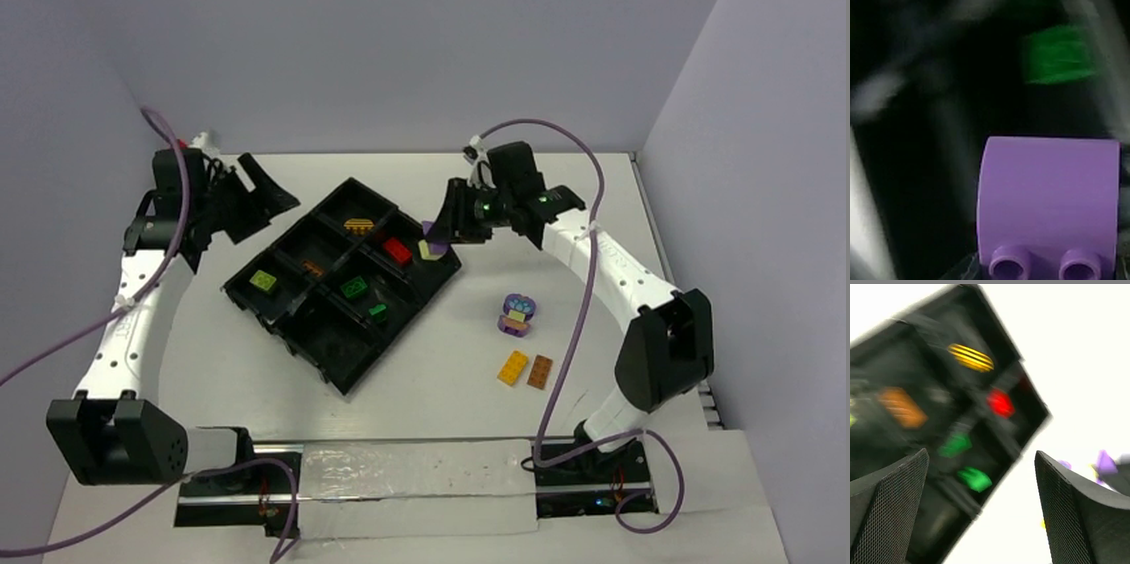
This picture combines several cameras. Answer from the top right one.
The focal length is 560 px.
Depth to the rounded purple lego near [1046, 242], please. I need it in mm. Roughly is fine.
The z-distance from the camera to the rounded purple lego near [1046, 242] is 129 mm.
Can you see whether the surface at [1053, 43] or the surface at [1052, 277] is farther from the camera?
Of the surface at [1053, 43] and the surface at [1052, 277], the one sitting further away is the surface at [1053, 43].
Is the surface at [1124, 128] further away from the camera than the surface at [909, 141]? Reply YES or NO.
NO
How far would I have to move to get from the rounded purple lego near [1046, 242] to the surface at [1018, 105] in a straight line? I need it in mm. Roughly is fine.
Between the rounded purple lego near [1046, 242] and the surface at [1018, 105], the distance is 262 mm.
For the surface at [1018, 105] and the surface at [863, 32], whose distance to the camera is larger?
Comparing the surface at [863, 32] and the surface at [1018, 105], the more distant object is the surface at [863, 32].
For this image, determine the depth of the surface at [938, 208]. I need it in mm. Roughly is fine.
From the look of it, the surface at [938, 208] is 463 mm from the camera.
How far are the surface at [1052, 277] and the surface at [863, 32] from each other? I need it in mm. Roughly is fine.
distance from the surface at [1052, 277] to the surface at [863, 32] is roughly 399 mm
